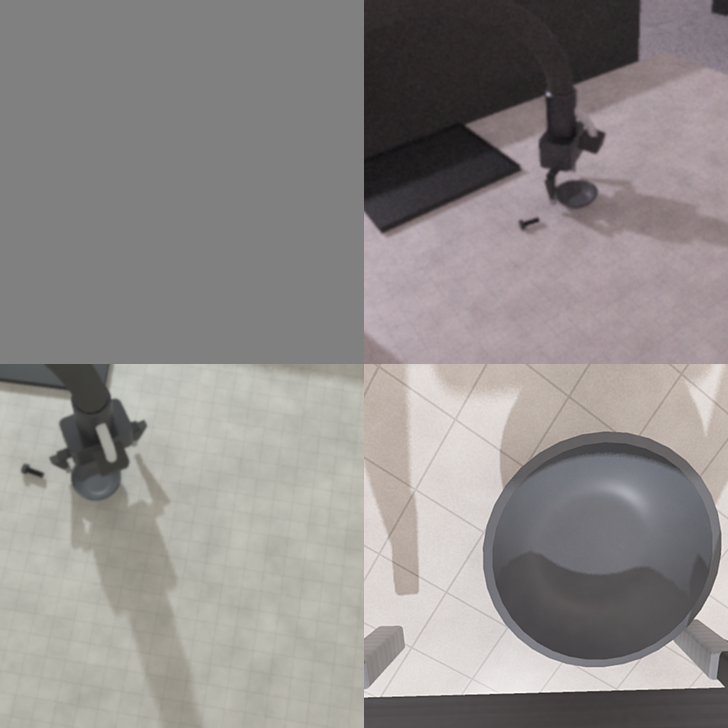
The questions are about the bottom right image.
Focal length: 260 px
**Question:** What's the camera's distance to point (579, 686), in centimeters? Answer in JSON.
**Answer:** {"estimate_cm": 11.6}

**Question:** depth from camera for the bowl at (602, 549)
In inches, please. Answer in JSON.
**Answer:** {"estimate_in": 4.0}

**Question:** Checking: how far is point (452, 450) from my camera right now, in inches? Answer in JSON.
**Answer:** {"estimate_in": 3.7}

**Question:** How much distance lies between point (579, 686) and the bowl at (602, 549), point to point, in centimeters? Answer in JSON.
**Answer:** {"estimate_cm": 6.5}

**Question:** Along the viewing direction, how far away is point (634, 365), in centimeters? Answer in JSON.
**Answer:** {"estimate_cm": 9.2}

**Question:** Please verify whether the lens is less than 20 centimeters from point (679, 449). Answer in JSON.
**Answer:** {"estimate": true}

